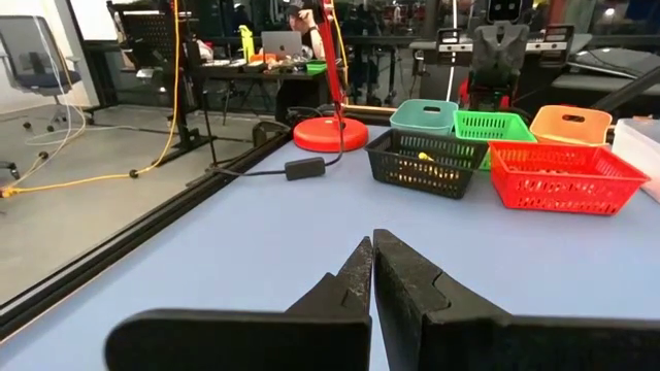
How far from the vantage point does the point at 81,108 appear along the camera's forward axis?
149.84 inches

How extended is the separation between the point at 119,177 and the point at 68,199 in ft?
1.158

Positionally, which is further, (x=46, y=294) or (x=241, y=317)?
(x=46, y=294)

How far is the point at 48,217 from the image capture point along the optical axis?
194.6cm

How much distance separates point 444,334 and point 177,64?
7.835ft

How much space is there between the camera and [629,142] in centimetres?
48.9

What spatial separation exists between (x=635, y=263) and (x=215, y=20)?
375.2 centimetres

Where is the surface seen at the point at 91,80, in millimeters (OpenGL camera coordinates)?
(-2754, 1230, -3767)

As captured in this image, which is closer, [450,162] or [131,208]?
[450,162]

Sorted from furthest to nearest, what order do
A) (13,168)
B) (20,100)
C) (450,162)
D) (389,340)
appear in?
1. (20,100)
2. (13,168)
3. (450,162)
4. (389,340)

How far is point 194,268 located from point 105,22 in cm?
425.8

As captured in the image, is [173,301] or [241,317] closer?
[241,317]

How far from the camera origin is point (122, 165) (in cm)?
261.8

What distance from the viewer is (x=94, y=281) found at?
1.021 feet

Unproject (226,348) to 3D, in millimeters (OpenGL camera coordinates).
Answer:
(-12, -18, -37)

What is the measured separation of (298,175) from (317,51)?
6.670 ft

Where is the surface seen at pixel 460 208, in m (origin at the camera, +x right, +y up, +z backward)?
(0.163, -0.026, -0.426)

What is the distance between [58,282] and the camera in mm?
293

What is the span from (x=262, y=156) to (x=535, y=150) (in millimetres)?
422

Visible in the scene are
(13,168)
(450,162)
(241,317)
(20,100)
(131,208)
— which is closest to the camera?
(241,317)

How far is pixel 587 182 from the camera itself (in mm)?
374

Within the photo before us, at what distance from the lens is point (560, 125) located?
588 mm

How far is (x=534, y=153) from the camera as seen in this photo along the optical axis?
0.468 metres
